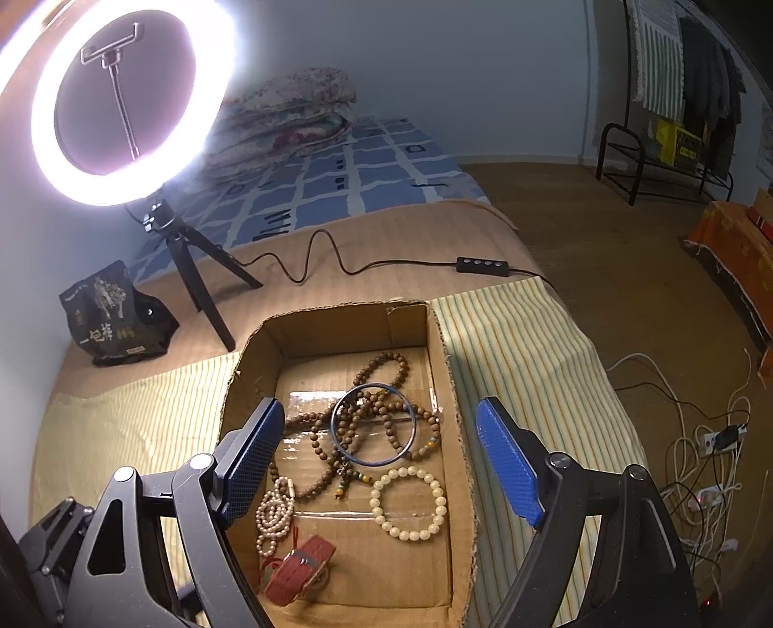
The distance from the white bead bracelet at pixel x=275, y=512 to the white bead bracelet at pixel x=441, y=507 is 13.2 centimeters.
